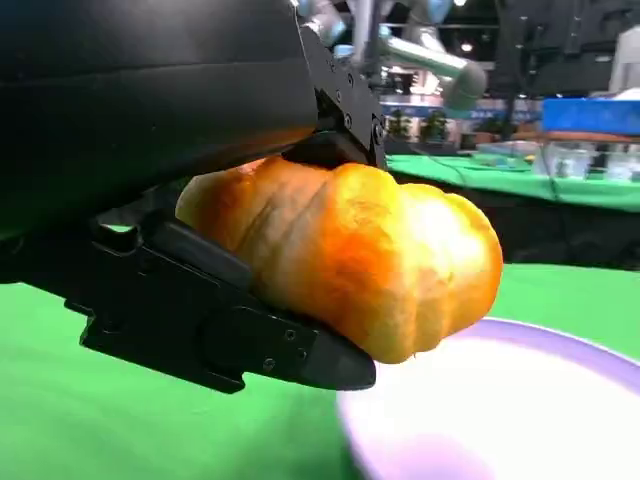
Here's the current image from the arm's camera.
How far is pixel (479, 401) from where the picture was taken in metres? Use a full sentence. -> The estimated depth of pixel (479, 401) from the camera is 0.241 m.
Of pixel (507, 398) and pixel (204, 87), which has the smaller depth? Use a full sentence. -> Of pixel (507, 398) and pixel (204, 87), nearest the camera position is pixel (204, 87).
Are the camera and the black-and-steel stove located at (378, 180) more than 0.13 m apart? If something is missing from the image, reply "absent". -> absent
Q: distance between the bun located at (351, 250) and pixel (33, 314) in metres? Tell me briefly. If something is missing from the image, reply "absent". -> Straight-line distance, the bun located at (351, 250) to pixel (33, 314): 0.369 m.
